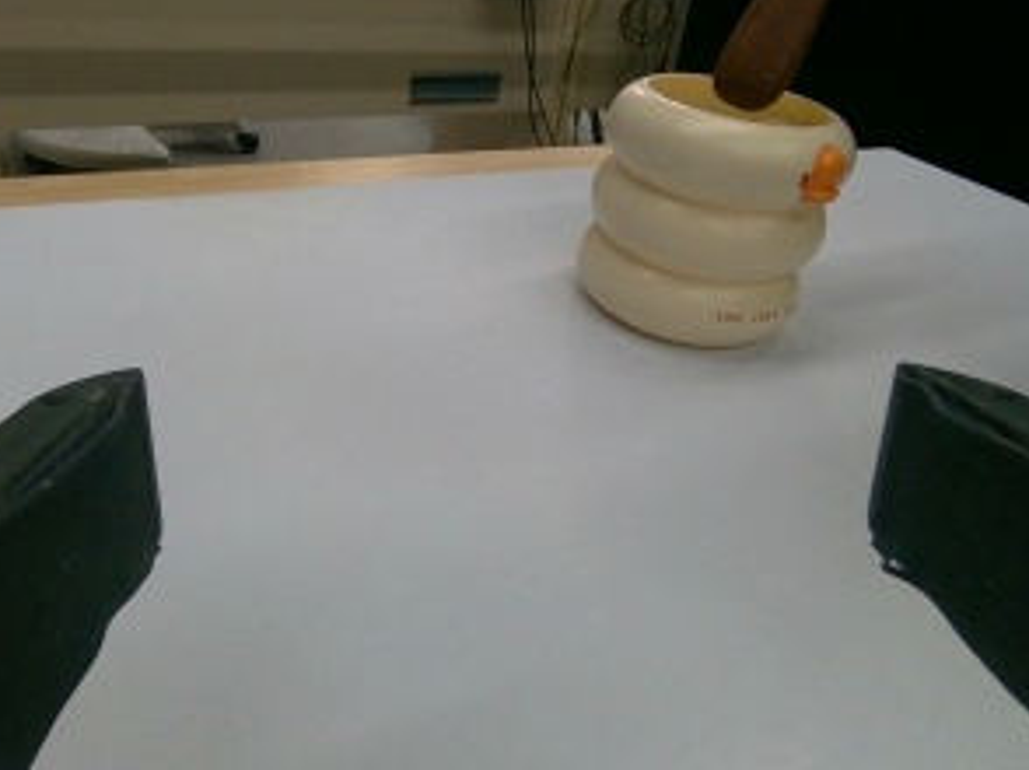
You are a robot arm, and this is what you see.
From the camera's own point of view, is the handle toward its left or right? right
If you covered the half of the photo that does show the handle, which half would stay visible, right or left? left
